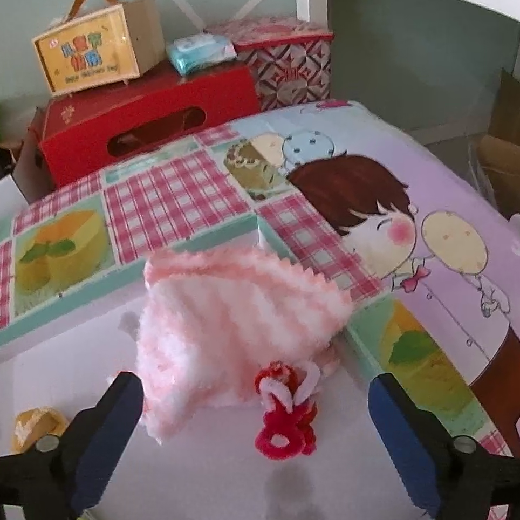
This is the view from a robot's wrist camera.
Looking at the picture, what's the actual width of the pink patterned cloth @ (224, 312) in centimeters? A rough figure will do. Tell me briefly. Looks like 11cm.
